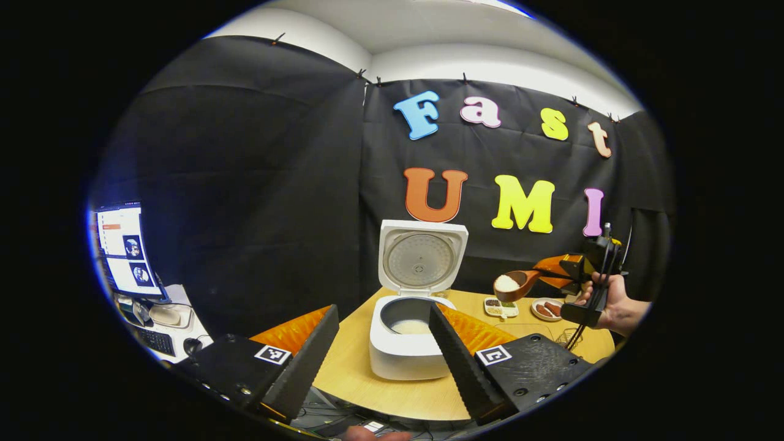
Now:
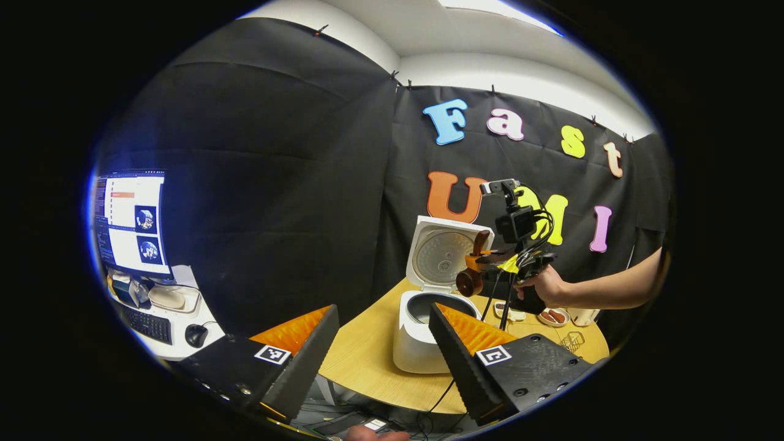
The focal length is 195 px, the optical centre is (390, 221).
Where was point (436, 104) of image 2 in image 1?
[406, 98]
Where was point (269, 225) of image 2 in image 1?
[248, 239]
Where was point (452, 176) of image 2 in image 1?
[428, 171]
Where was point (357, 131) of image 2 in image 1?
[325, 135]
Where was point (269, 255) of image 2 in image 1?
[252, 268]
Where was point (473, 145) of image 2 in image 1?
[448, 137]
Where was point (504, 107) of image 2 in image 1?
[477, 95]
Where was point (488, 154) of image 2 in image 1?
[464, 144]
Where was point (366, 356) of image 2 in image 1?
[347, 363]
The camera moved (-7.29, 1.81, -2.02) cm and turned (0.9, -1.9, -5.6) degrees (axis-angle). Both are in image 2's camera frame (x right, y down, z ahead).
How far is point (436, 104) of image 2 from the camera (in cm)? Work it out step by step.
Match in image 1: (406, 98)
Lens distortion: too large to triangulate
Estimated depth ≈ 94.7 cm
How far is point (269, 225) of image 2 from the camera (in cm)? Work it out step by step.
Match in image 1: (248, 239)
Lens distortion: too large to triangulate
Estimated depth ≈ 61.8 cm
